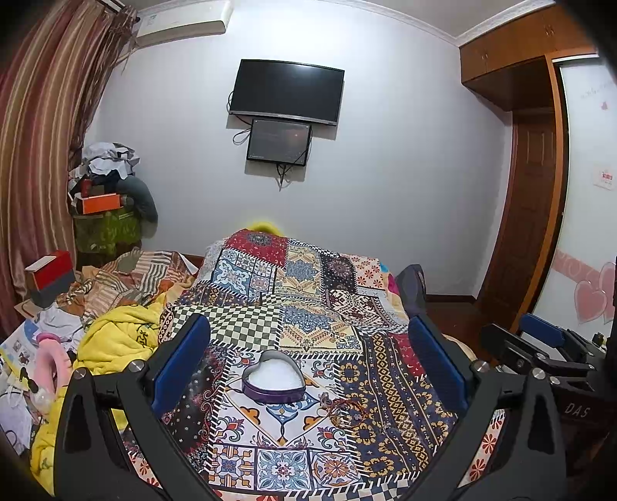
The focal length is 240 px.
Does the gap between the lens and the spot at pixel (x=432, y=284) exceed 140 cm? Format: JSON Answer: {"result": true}
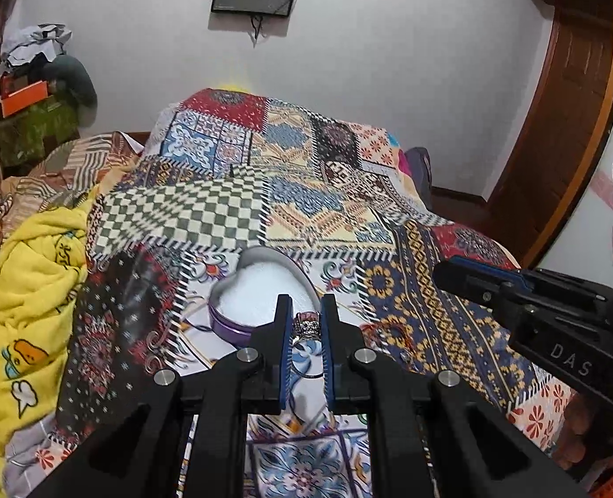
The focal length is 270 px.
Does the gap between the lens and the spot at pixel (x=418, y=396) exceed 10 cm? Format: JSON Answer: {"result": false}
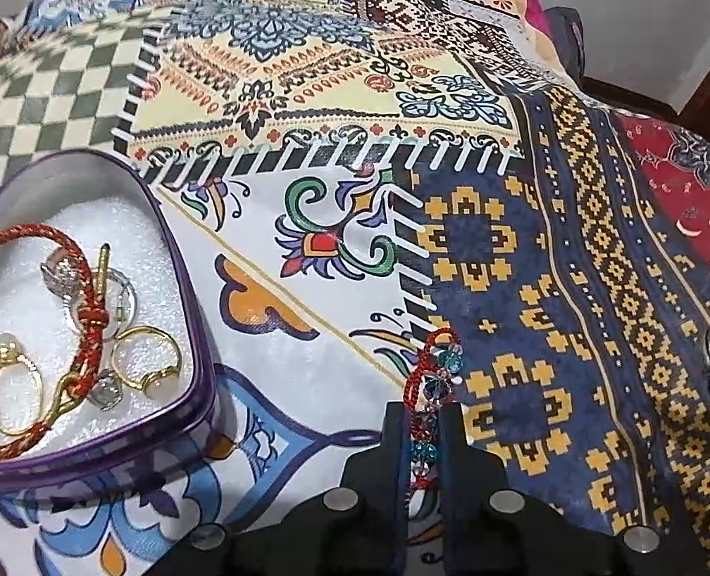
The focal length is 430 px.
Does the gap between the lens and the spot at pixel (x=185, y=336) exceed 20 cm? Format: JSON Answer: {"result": false}
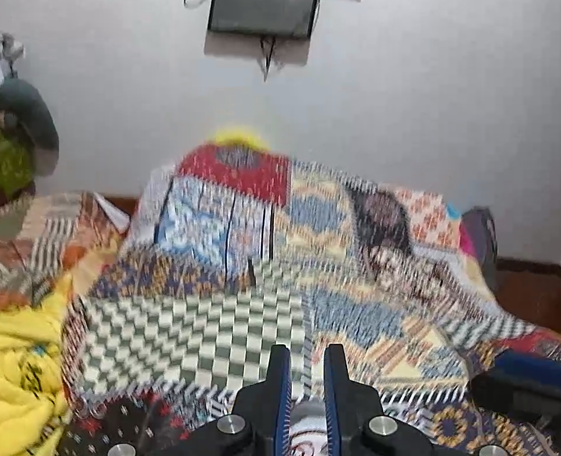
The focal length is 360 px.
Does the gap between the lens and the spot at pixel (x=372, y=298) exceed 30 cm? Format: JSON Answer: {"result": true}
